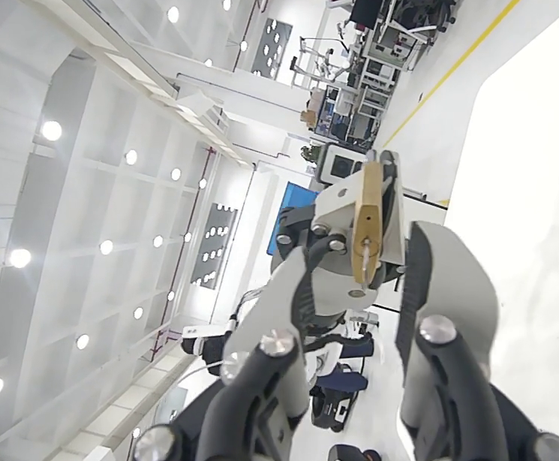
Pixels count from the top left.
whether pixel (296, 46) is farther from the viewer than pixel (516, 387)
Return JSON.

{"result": true}

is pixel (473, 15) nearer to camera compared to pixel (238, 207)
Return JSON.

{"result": true}

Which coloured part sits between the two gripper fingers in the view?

A gold or brass-coloured block with a thin metal tip appears between the two fingers.

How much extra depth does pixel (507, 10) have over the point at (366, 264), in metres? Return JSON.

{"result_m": 2.09}

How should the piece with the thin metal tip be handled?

Grip it gently by its solid body and avoid knocking or bending the thin tip.

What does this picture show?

It is a tilted wrist-camera view of a robot gripper beside a bright white surface, in a large white room with many round ceiling lights and equipment in the background.

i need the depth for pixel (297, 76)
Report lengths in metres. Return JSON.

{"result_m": 6.42}

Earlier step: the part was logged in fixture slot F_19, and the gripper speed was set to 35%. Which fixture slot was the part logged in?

Slot F_19

